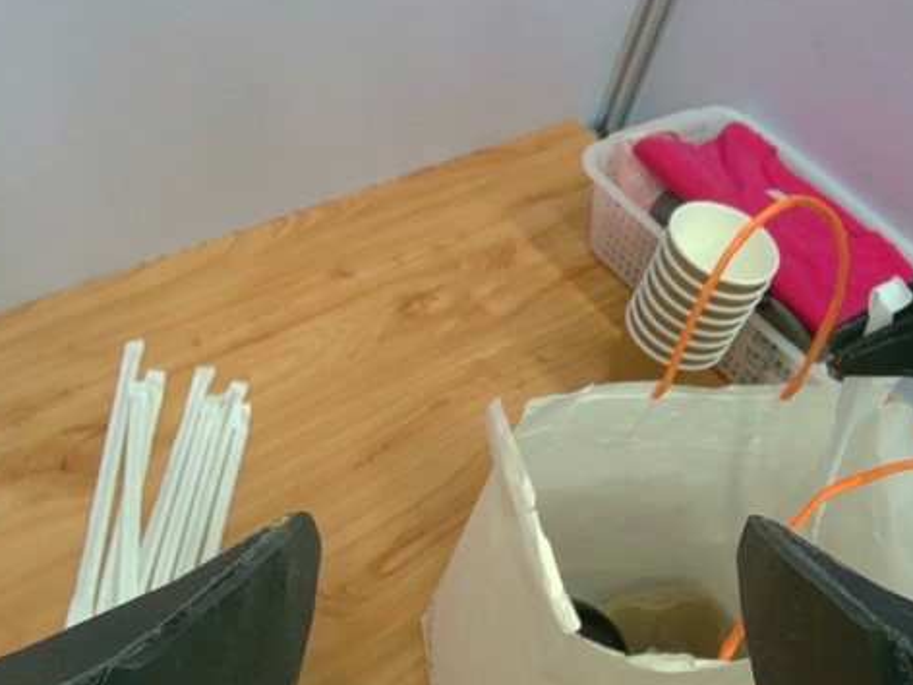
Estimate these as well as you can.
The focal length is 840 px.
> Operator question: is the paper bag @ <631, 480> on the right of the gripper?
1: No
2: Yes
2
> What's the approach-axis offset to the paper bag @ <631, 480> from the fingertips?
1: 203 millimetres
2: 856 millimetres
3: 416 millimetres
1
